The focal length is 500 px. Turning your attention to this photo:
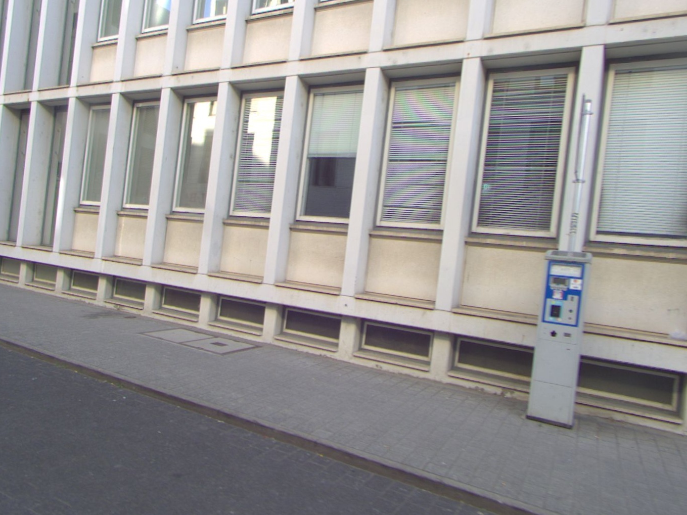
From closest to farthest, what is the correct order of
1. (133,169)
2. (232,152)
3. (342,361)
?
(342,361)
(232,152)
(133,169)

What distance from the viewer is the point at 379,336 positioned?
6.85 meters

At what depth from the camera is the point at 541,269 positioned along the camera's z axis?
601 centimetres

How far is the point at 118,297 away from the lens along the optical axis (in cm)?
918

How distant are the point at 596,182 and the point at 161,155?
661 cm

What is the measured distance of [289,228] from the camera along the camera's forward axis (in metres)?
7.51

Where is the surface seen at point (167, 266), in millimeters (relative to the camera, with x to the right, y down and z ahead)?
(-3067, 147, 8493)

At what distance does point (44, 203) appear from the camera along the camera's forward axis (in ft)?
34.4

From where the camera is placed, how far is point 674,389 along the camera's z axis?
543cm

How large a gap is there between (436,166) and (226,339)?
3.93m

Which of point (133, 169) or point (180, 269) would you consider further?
point (133, 169)

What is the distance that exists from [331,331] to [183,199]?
12.3 feet

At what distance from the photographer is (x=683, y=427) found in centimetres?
523

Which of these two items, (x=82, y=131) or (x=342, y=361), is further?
(x=82, y=131)

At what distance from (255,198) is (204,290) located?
5.61ft

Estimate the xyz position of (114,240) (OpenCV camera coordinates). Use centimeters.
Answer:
(-435, -30, 921)

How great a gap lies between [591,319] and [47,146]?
1071 centimetres

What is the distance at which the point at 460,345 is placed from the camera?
20.9ft

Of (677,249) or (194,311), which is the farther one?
(194,311)

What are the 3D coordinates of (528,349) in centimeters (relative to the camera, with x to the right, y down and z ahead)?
(216, 105, 601)

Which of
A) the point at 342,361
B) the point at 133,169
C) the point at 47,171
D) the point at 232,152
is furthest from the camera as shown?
the point at 47,171

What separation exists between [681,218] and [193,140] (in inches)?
282

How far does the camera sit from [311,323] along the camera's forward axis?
7322 millimetres
